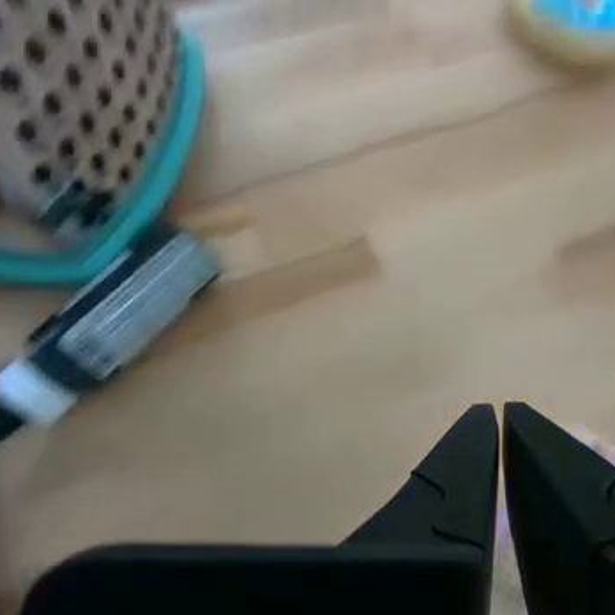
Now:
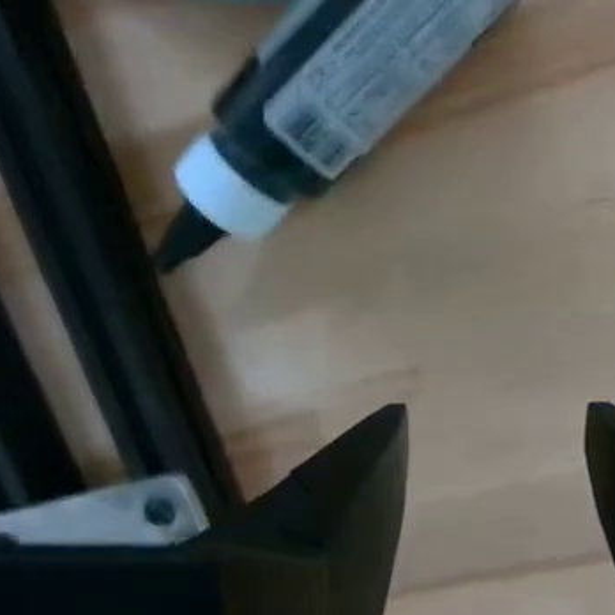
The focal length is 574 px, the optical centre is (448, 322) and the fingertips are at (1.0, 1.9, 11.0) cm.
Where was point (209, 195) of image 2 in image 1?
[17, 393]
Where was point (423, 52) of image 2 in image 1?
[159, 303]
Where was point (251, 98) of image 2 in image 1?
[52, 333]
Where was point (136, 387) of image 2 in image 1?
out of view
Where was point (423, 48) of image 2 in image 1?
[159, 301]
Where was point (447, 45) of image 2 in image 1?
[174, 300]
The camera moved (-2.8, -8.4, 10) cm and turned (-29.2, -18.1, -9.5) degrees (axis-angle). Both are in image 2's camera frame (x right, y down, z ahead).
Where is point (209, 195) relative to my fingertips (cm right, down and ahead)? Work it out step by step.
Same point in image 1: (17, 393)
Lens distortion: small
Without the rotation = (17, 393) rotated by (29.2, 18.1, 9.5) degrees = (247, 45)
Disparity in y = 45 - 195 = -150 px
Pixels from centre = 45 - 322 = -277 px
Depth = (focal length * move down - pixels from centre * move ahead) / disparity = (574 * (-8.4) - (-277) * 10) / (-150) = (-4821.6 - (-2770)) / (-150) = -2051.6 / (-150) = 13.7 cm
Right of the camera = (x - centre x) * depth / focal length = (209 - 448) * 13.7 / 574 = -5.7 cm
Down from the camera = (y - centre y) * depth / focal length = (195 - 322) * 13.7 / 574 = -3.0 cm
From the fingertips = (right, down, depth) - fingertips = (-5.7, -3.0, 13.7) - (1.0, 1.9, 11.0) = (-6.7, -4.9, 2.7) cm
Between the fingers? no
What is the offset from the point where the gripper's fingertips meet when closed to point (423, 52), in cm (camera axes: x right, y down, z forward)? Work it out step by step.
Same point in image 1: (159, 303)
Lens distortion: small
Without the rotation = (159, 303) rotated by (29.2, 18.1, 9.5) degrees = (367, -44)
Disparity in y = -44 - 52 = -96 px
Pixels from centre = -44 - 322 = -366 px
Depth = (focal length * move down - pixels from centre * move ahead) / disparity = (574 * (-8.4) - (-366) * 10) / (-96) = (-4821.6 - (-3660)) / (-96) = -1161.6 / (-96) = 12.1 cm
Right of the camera = (x - centre x) * depth / focal length = (423 - 448) * 12.1 / 574 = -0.5 cm
Down from the camera = (y - centre y) * depth / focal length = (52 - 322) * 12.1 / 574 = -5.7 cm
From the fingertips = (right, down, depth) - fingertips = (-0.5, -5.7, 12.1) - (1.0, 1.9, 11.0) = (-1.5, -7.6, 1.1) cm
Between the fingers? no
